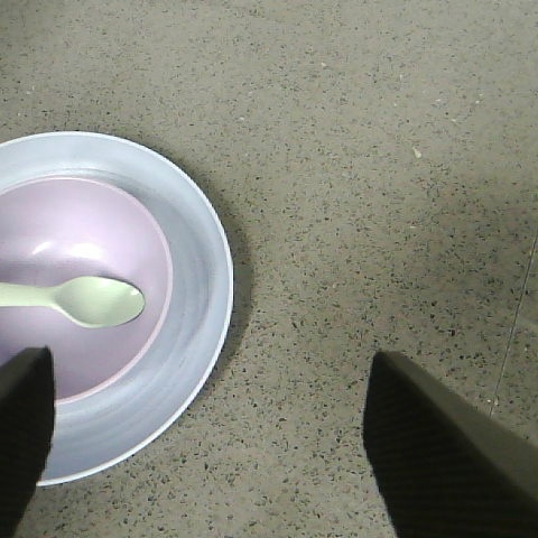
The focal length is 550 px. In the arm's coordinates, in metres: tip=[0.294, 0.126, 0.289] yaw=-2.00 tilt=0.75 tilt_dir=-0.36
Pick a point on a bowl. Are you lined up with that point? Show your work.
Bowl: pixel (111, 411)
Spot straight below the gripper: (230, 438)
Error right in the image ≈ -0.068 m
Error up in the image ≈ 0.014 m
Image right, in the arm's axes = (cos(yaw), sin(yaw)) = (cos(-2.00), sin(-2.00)) = (-0.416, -0.909)
Image up, in the arm's axes = (-sin(yaw), cos(yaw)) = (0.909, -0.416)
Move = error right × image right + error up × image up = -0.068 × (-0.416, -0.909) + 0.014 × (0.909, -0.416) = (0.041, 0.056) m
Goal = tip + move = (0.294, 0.126) + (0.041, 0.056) = (0.335, 0.182) m
Length of the move = √(0.041² + 0.056²) = 0.069 m
Lined up (within 0.02 m)? 0.069 ≥ 0.02, so no
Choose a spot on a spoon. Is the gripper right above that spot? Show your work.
Spoon: pixel (94, 302)
Spot straight below the gripper: (230, 438)
Error right in the image ≈ -0.082 m
Error up in the image ≈ 0.076 m
Image right, in the arm's axes = (cos(yaw), sin(yaw)) = (cos(-2.00), sin(-2.00)) = (-0.416, -0.909)
Image up, in the arm's axes = (-sin(yaw), cos(yaw)) = (0.909, -0.416)
Move = error right × image right + error up × image up = -0.082 × (-0.416, -0.909) + 0.076 × (0.909, -0.416) = (0.103, 0.043) m
Goal = tip + move = (0.294, 0.126) + (0.103, 0.043) = (0.397, 0.169) m
Length of the move = √(0.103² + 0.043²) = 0.112 m
Lined up (within 0.02 m)? 0.112 ≥ 0.02, so no
